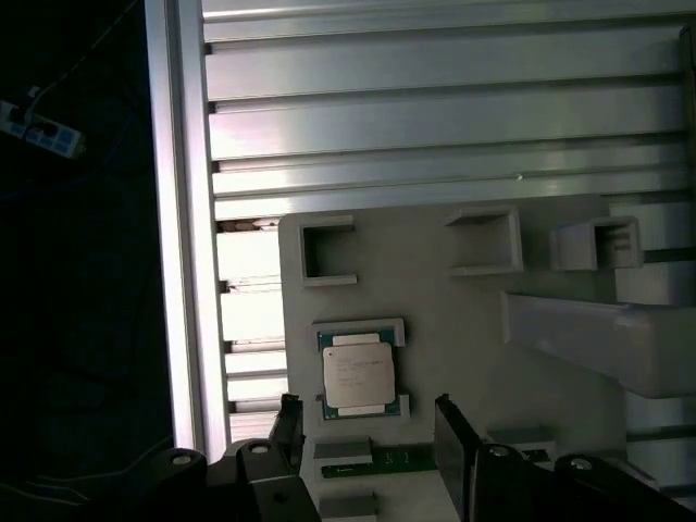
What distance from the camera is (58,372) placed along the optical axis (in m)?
1.107

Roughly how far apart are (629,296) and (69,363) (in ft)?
4.084

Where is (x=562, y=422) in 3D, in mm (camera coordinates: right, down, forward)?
(142, 100, 279)

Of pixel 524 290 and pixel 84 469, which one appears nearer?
pixel 524 290

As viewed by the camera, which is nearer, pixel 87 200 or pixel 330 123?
pixel 330 123

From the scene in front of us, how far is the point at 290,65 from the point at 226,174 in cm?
8.4

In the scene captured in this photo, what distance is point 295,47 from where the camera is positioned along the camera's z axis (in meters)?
0.286

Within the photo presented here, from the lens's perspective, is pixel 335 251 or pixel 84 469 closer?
pixel 335 251

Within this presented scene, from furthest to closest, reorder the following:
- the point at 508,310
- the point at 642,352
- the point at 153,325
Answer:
the point at 153,325, the point at 508,310, the point at 642,352

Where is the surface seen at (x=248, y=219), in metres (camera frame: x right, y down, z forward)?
(-0.065, -0.033, 0.288)

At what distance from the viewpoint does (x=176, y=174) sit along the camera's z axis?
11.17 inches

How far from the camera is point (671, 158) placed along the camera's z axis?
28.8 cm

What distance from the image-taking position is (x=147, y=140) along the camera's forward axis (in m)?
1.117

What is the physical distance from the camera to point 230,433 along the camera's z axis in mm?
284

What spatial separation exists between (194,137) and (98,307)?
3.280 ft

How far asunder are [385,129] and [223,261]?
0.138 metres

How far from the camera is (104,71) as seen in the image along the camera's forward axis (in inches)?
44.06

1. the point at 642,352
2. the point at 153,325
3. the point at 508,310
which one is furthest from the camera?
the point at 153,325

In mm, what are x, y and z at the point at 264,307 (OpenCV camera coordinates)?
(-53, 25, 284)

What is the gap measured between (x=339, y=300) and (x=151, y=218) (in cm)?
98.4

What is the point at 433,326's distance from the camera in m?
0.278

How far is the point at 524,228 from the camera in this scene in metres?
0.281

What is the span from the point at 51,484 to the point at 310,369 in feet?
4.045
